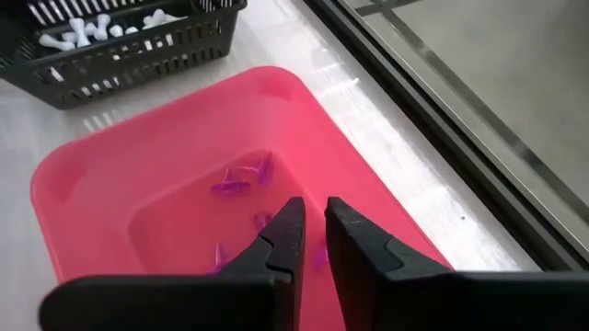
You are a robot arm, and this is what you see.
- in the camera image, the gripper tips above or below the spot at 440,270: above
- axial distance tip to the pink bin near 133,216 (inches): 2.3
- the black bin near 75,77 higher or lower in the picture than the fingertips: higher
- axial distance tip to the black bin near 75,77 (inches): 3.9
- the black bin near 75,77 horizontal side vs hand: left
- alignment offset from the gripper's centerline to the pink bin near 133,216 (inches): left: 4.1, then down: 1.4
